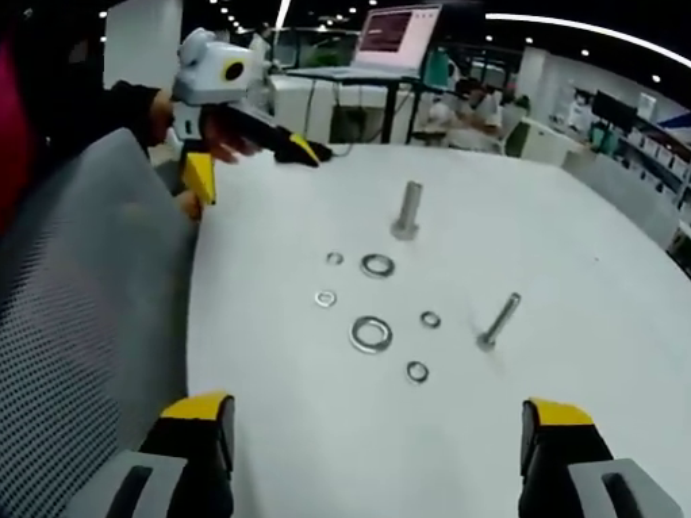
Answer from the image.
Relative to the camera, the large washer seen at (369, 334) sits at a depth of 0.2 m.
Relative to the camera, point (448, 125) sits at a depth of 2.0 m.
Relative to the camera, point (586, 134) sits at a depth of 2.8 m.
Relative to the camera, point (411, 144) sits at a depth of 2.0 m.
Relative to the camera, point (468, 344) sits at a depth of 0.2 m.
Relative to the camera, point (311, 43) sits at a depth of 3.3 m.
